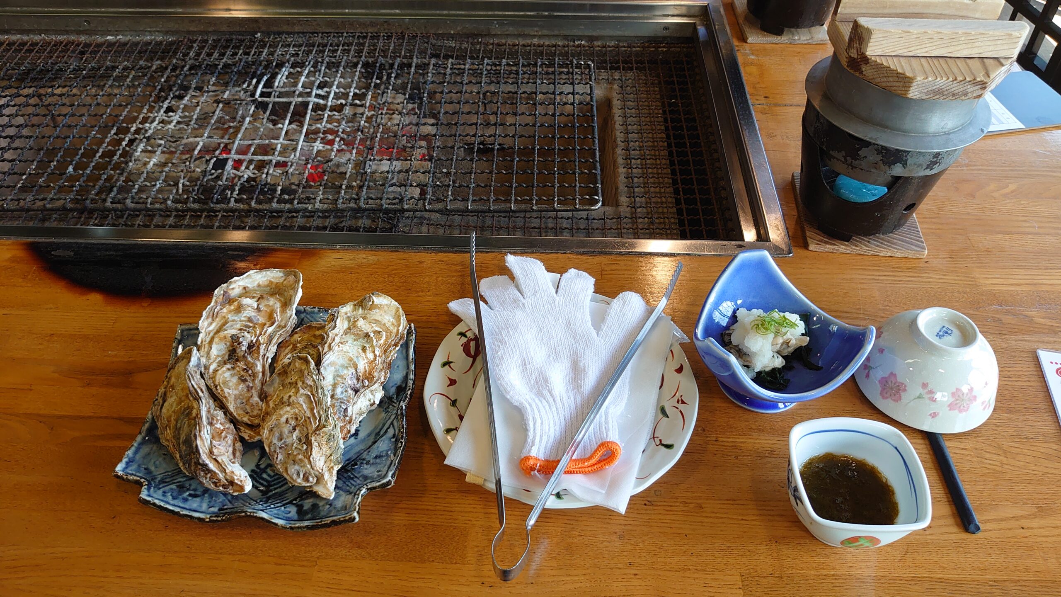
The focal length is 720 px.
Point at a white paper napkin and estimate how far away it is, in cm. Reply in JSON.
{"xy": [516, 433], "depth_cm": 61.4}
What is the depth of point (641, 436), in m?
0.604
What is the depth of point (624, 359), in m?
0.644
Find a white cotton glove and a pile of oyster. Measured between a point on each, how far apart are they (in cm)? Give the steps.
White cotton glove: at (556, 359), depth ≈ 66.2 cm
Pile of oyster: at (275, 382), depth ≈ 60.5 cm
Gap across the image ≈ 23.7 cm
Depth gap = 66.2 - 60.5 = 5.7 cm
Distance = √(gap across the image² + depth gap²) = √(23.7² + 5.7²) = 24.4 cm
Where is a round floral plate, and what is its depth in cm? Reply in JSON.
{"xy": [468, 375], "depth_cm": 66.1}
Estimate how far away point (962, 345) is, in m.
0.624
